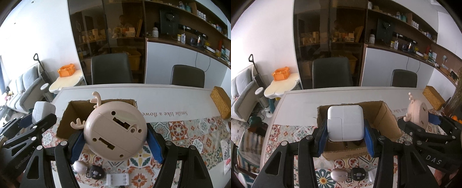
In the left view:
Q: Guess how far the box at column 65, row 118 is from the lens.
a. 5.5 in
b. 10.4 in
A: b
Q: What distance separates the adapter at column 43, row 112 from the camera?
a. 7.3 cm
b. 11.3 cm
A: b
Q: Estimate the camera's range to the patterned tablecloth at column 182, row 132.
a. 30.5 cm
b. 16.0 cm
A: a
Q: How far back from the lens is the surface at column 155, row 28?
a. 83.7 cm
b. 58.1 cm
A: a
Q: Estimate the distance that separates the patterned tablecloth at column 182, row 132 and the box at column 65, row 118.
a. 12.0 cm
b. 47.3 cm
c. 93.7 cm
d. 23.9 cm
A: b
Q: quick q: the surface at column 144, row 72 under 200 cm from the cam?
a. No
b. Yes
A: b
